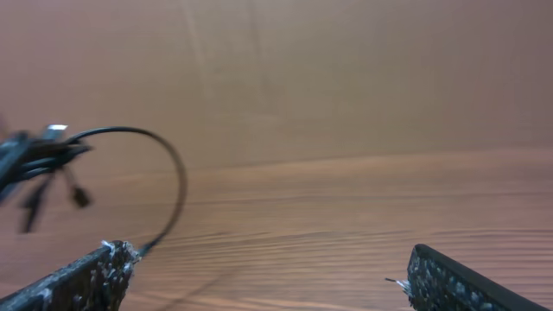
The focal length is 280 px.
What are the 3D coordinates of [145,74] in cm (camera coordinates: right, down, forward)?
(-30.1, -18.5, 65.4)

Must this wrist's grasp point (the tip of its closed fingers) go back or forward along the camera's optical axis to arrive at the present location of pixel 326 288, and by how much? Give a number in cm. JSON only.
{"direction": "forward", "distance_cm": 22.2}

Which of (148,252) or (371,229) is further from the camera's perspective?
(148,252)

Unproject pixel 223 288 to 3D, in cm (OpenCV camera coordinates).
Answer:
(-6.3, 16.6, 34.7)

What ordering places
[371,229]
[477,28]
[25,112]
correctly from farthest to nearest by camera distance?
1. [25,112]
2. [477,28]
3. [371,229]

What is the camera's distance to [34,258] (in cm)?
49.1

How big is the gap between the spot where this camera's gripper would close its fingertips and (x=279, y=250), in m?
0.313

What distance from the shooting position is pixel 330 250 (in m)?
0.371

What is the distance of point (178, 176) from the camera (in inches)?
28.17

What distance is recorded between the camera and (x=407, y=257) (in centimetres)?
33.4

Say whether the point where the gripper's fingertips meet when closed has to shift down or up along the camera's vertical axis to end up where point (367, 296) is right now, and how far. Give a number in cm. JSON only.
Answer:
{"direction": "down", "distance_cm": 11.7}

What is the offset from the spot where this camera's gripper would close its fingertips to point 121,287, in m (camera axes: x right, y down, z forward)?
(-0.047, 0.007, -0.008)

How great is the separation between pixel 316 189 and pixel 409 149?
22.6 cm

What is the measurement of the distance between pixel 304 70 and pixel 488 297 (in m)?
0.548

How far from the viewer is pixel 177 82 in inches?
25.31

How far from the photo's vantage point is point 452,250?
33.2 cm

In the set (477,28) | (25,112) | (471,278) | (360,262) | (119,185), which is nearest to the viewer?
(471,278)

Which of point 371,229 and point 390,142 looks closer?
point 371,229

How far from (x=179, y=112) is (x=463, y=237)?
1.978 feet

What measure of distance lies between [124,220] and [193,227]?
0.562ft

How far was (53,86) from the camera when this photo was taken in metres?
0.735

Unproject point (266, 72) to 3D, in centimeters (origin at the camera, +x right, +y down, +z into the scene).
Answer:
(-1.6, -17.0, 59.0)

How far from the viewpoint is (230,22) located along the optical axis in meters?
0.567

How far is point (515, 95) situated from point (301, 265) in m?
0.493

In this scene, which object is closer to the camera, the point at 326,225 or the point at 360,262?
the point at 360,262

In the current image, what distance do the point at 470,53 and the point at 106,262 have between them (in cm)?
60.8

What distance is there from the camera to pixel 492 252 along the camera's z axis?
0.318 m
